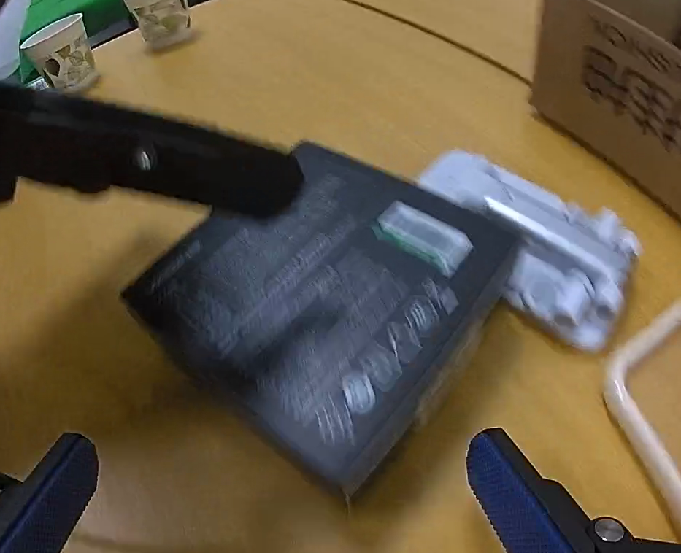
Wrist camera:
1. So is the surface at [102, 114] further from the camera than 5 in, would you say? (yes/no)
No
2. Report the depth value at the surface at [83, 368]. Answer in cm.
16.9 cm
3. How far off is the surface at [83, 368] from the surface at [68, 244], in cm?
8.9 cm
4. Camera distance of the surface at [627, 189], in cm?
21.0 cm
